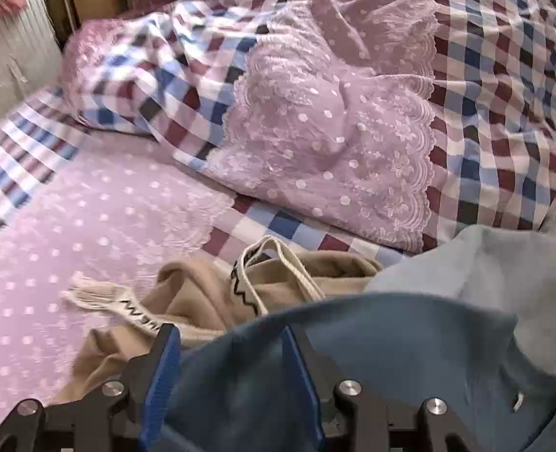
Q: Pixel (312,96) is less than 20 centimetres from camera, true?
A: no
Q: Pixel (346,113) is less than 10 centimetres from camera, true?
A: no
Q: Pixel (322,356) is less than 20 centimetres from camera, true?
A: yes
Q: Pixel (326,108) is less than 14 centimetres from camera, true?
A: no
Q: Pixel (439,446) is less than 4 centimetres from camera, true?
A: no
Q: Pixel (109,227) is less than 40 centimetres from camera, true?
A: yes
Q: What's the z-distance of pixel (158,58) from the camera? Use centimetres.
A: 31.9 centimetres
